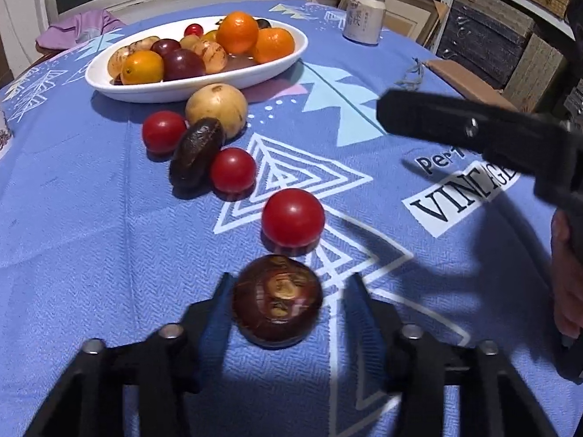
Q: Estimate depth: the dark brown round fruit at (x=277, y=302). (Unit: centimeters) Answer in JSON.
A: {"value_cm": 10.3}
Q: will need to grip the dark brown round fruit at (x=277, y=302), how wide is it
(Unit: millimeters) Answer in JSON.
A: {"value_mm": 37}
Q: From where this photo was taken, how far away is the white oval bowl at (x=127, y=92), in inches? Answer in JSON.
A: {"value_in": 6.8}
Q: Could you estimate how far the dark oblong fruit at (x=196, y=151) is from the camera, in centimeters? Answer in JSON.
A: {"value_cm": 13.9}
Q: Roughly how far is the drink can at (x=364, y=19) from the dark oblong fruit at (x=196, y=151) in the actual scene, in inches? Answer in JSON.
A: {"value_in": 15.4}
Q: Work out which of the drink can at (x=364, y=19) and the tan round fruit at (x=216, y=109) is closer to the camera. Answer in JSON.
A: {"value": "tan round fruit"}
